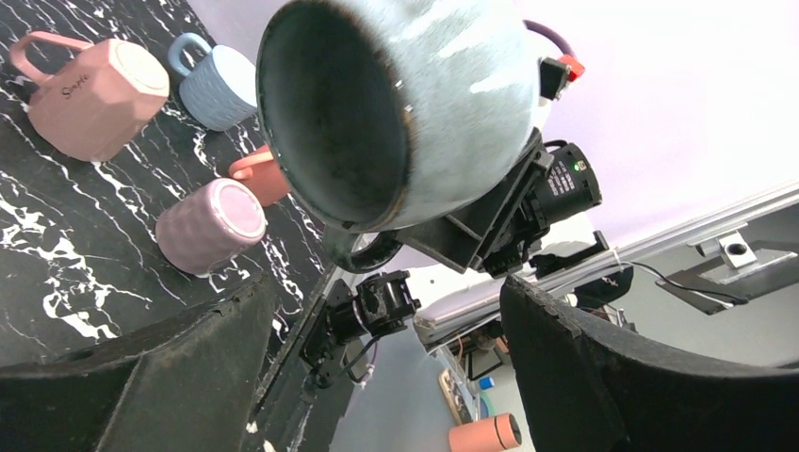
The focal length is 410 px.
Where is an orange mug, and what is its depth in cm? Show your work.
Position in the image: (253, 169)
Edge pixels: (246, 156), (273, 202)
Size in pixels = √((273 − 246)² + (202 − 156)²) = 53 px
Actual size ≈ 8.3 cm
Depth = focal length × actual size ÷ size in pixels = 410 × 8.3 ÷ 53 = 64.2 cm
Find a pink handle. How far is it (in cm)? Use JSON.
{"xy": [21, 61], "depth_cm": 37.8}
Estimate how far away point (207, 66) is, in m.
0.555
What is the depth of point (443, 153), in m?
0.119
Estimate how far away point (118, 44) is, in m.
0.367
